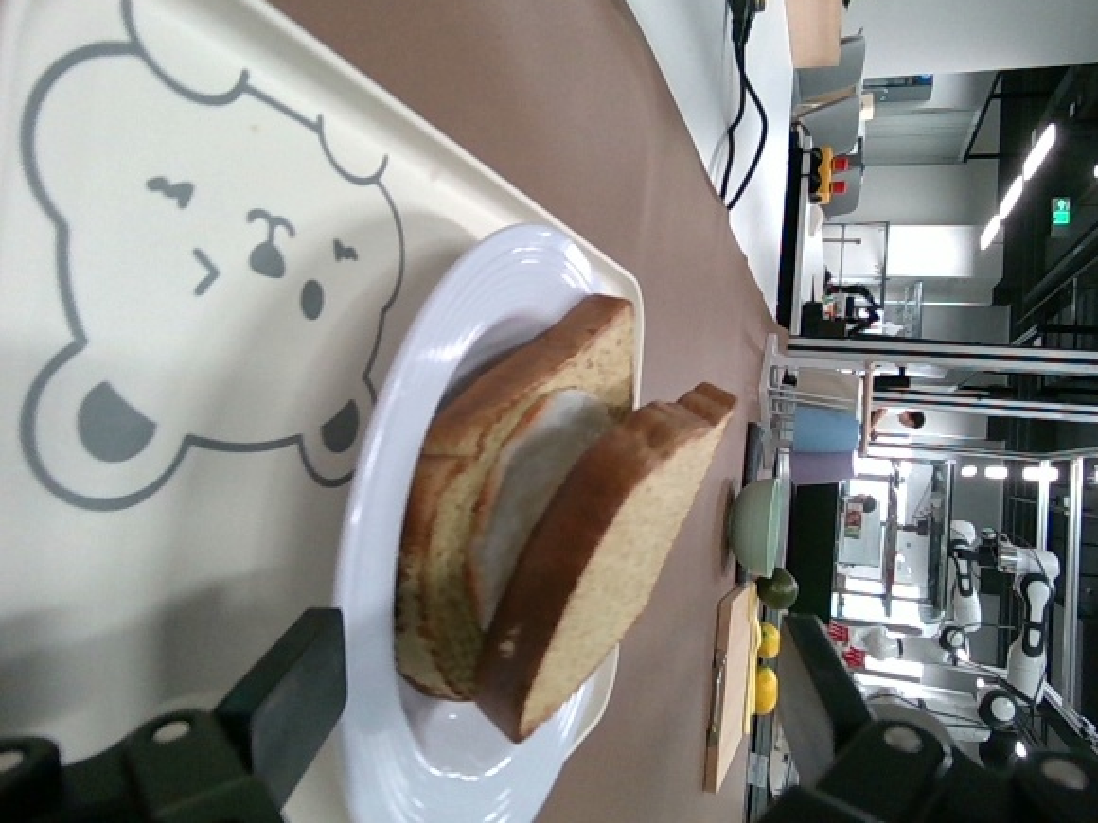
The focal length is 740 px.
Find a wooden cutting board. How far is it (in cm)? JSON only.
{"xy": [733, 623], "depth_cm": 96.5}
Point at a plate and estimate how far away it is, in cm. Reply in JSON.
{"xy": [423, 757], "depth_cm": 21.5}
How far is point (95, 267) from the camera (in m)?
0.138
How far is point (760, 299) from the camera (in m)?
1.144
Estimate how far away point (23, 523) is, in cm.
13.0
